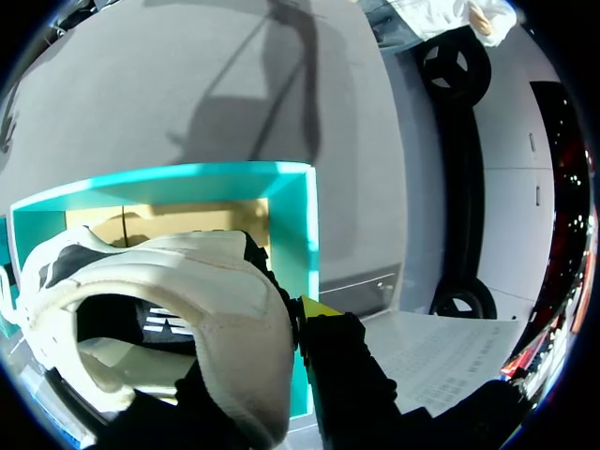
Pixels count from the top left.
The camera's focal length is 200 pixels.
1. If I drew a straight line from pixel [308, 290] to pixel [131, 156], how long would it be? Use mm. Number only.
291
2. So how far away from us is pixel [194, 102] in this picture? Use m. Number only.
0.223
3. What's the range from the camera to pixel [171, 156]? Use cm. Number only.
22.3
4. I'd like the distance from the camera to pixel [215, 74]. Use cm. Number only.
22.6
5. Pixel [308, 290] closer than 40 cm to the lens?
Yes.
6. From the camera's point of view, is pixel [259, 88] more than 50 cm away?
No.
